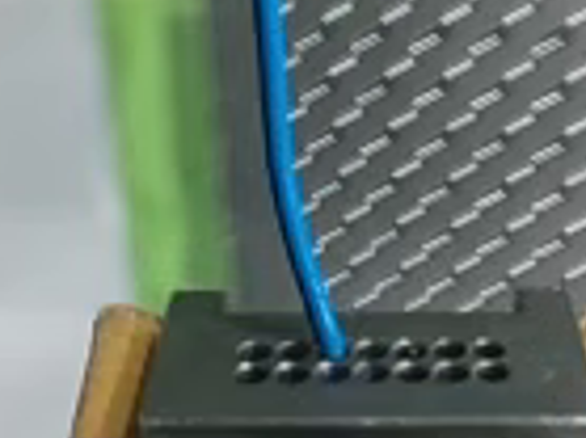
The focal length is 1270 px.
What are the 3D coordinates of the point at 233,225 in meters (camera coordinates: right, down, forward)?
(-0.022, 0.002, 0.480)

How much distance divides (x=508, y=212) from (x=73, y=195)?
169mm

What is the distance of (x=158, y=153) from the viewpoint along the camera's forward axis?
47.0cm

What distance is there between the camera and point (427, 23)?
407mm

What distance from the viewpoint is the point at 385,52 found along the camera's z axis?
0.418 metres

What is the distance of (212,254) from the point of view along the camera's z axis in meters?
0.491

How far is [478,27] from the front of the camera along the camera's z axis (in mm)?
403

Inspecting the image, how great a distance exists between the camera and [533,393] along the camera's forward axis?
0.111 metres

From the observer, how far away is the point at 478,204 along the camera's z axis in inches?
17.46

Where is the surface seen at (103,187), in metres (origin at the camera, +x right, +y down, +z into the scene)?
(-0.072, -0.012, 0.489)

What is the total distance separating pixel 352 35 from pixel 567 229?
10.2 centimetres

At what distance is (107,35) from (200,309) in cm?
33.4

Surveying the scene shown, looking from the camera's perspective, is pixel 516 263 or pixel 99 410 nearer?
pixel 99 410

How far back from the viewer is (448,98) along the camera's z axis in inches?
16.62

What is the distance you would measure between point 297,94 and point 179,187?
2.62 inches

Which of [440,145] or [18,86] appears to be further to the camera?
[18,86]

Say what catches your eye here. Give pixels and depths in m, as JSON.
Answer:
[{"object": "connector", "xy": [368, 410], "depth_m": 0.111}]

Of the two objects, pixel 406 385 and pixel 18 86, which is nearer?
pixel 406 385
